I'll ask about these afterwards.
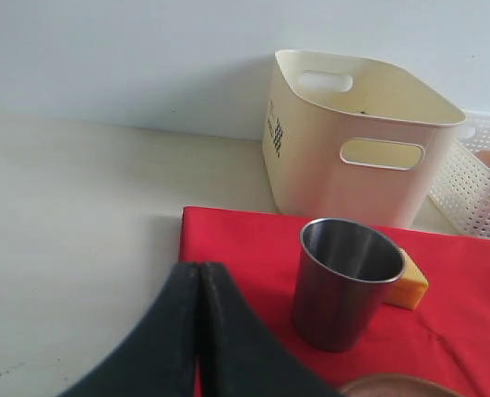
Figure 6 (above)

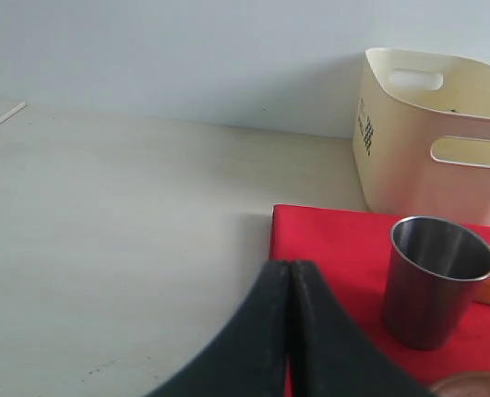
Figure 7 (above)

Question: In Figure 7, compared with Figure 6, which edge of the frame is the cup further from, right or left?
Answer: Left

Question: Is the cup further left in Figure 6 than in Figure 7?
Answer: Yes

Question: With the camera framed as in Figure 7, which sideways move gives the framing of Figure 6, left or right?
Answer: Right

